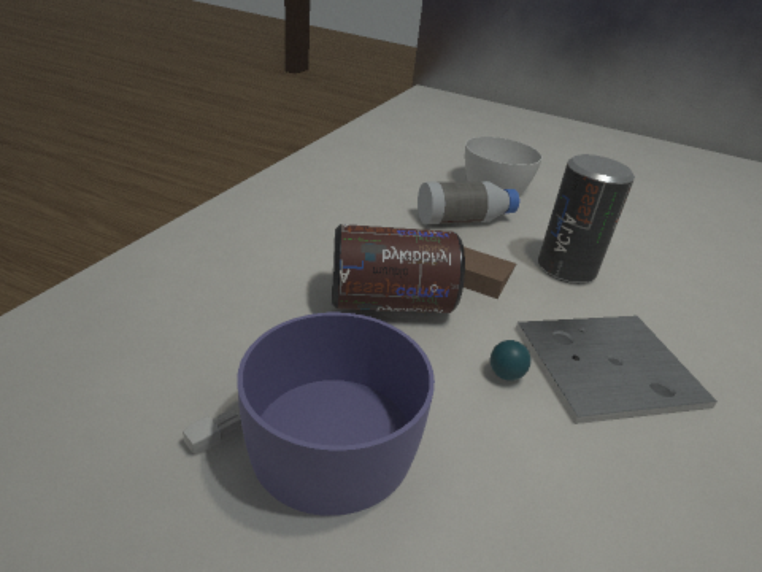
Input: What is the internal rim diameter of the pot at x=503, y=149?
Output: 10.3 cm
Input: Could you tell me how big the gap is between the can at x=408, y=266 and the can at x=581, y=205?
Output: 12.1 cm
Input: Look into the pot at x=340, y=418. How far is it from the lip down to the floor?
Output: 5.8 cm
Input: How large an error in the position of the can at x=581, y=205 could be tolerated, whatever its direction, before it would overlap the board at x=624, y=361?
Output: 6.3 cm
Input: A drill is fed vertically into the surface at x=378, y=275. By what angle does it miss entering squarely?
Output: 67 deg
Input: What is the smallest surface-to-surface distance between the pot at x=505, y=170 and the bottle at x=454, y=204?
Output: 3.2 cm
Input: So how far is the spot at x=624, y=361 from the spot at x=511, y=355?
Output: 11.5 cm
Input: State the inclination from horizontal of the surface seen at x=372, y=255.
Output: 40 deg
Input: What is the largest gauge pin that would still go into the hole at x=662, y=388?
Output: 2.1 cm
